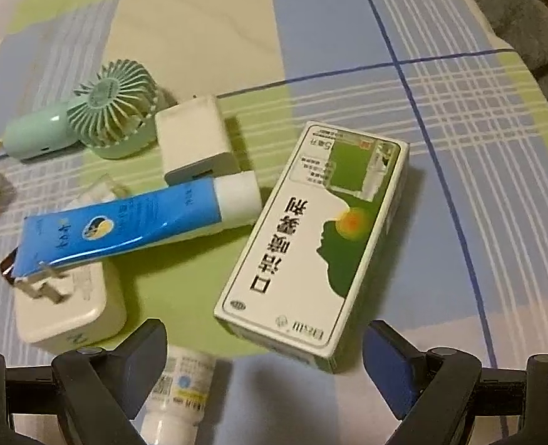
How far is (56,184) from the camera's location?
30.4cm

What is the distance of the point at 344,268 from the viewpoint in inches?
8.05

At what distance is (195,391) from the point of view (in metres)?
0.20

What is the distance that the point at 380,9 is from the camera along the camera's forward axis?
1.077 feet

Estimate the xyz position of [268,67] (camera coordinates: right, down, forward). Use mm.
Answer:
(-3, -108, 317)

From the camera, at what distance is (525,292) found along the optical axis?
212 millimetres

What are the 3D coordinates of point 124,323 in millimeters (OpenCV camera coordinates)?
(-81, 56, 243)

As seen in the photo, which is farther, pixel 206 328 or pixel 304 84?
pixel 304 84

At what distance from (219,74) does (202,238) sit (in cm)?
13.1

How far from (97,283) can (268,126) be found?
0.14 meters

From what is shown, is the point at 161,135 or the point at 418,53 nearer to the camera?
the point at 161,135

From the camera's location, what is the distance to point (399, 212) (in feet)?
0.81

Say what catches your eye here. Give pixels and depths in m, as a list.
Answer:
- small white bottle [178,395]: 0.194 m
- green medicine box [317,240]: 0.213 m

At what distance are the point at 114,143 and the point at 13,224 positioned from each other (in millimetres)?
96

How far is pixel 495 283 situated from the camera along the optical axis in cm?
21.8

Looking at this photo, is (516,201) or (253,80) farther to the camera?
(253,80)

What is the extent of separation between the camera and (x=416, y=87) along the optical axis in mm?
287

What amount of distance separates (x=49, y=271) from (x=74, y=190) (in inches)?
3.33
